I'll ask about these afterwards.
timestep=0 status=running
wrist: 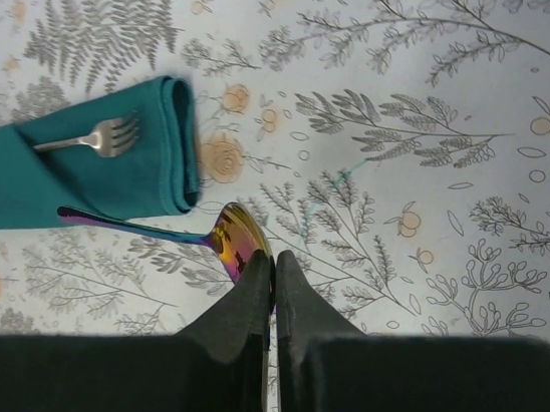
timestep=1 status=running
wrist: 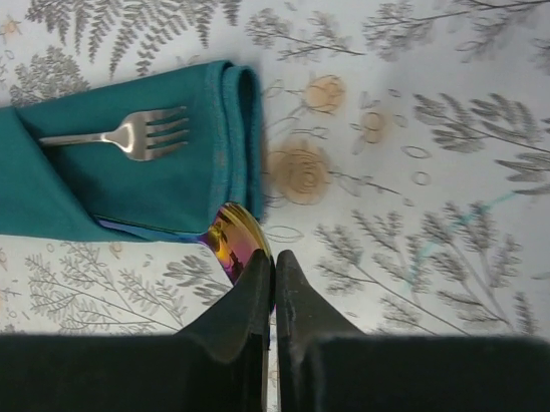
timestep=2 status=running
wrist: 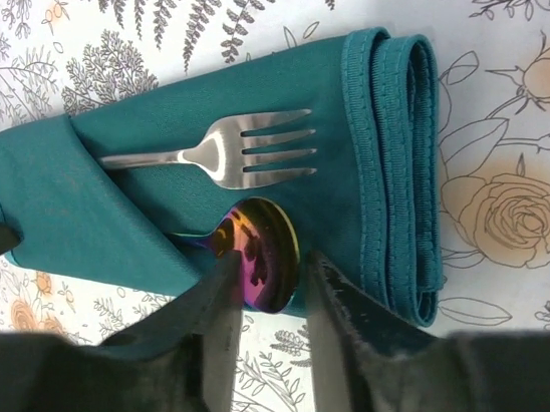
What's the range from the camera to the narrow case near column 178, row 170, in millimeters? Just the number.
172
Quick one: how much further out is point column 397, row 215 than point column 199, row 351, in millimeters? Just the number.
50
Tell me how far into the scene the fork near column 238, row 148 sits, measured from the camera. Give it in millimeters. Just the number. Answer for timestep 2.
153
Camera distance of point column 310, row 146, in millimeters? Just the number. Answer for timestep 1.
205
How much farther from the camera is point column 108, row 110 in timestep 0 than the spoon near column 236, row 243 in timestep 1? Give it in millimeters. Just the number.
149
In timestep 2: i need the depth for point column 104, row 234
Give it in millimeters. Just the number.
196
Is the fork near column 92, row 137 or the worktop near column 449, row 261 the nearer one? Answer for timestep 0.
worktop
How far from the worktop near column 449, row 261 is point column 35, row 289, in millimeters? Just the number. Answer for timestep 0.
332
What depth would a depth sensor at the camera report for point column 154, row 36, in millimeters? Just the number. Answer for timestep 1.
234
